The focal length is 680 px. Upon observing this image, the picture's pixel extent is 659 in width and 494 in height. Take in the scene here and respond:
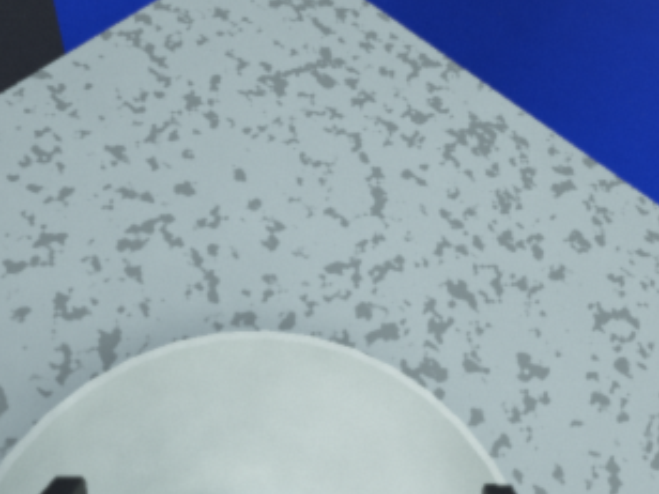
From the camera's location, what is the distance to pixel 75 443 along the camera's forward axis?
0.228 m

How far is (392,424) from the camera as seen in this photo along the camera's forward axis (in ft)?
0.832

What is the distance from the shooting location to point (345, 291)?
31.4cm

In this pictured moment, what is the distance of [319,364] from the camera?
0.827 feet

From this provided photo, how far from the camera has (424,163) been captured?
1.187ft

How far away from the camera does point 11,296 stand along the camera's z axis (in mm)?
286

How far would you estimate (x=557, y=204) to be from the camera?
363mm

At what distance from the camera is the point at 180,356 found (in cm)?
24.0
